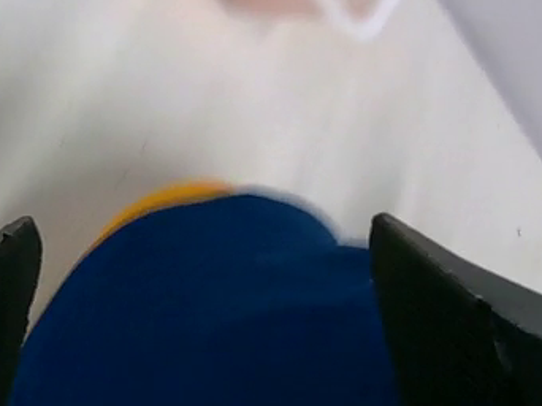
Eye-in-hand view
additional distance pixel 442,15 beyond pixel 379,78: 4 in
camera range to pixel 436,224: 26 in
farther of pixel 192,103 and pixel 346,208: Pixel 346,208
